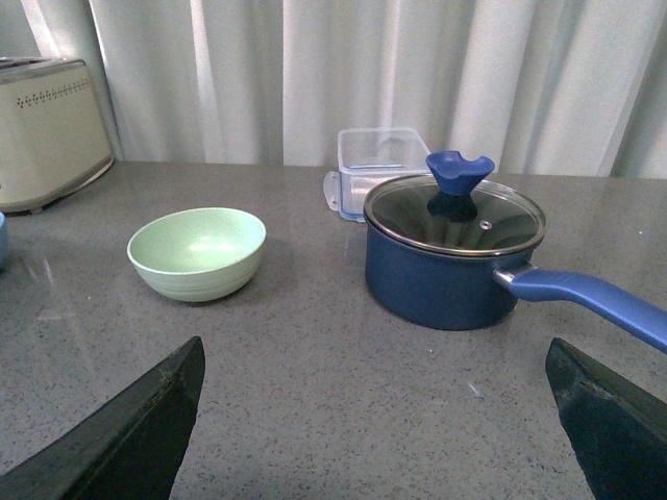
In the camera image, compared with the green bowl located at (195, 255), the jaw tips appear lower.
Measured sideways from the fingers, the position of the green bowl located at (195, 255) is 16.7 cm to the left.
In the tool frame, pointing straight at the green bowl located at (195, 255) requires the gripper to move down.
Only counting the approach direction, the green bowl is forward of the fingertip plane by 33.1 cm.
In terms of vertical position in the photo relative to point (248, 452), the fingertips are further up.
